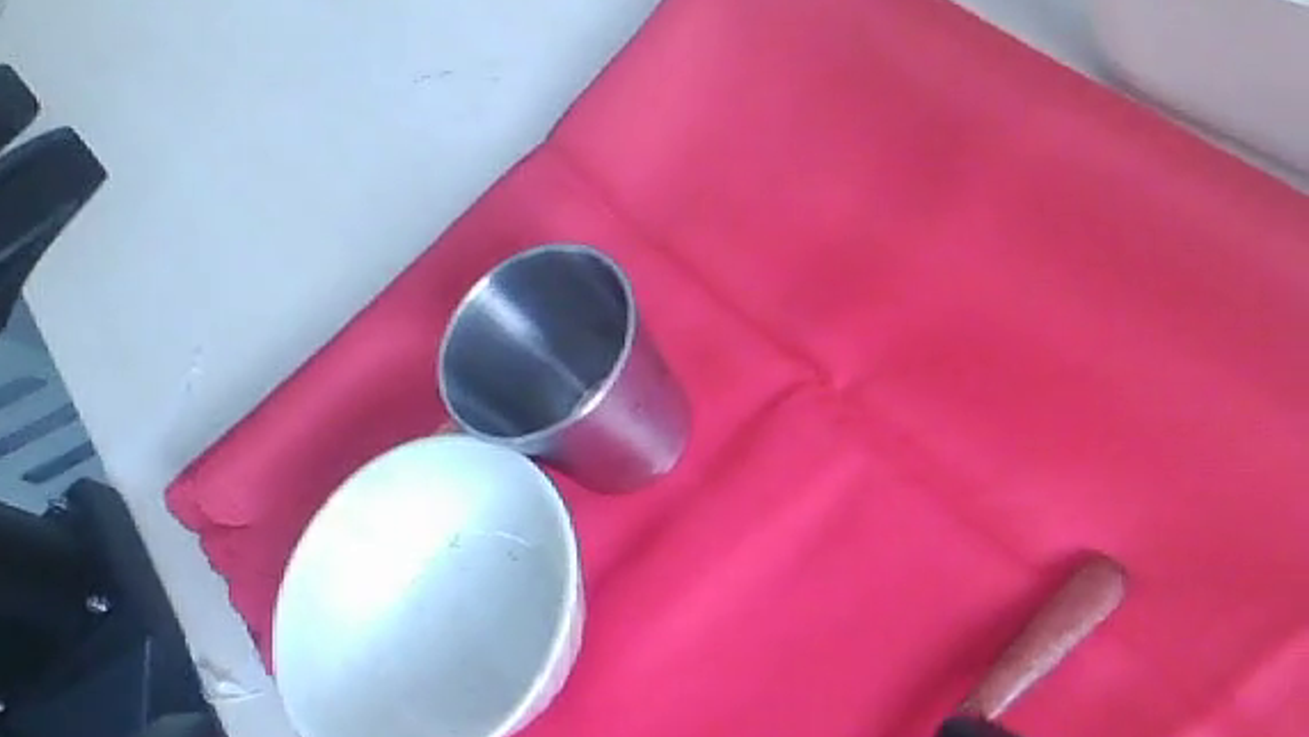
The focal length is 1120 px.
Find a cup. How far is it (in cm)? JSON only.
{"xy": [554, 374], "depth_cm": 45.2}
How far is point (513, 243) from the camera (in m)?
0.507
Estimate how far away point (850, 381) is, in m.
0.412
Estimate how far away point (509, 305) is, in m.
0.421
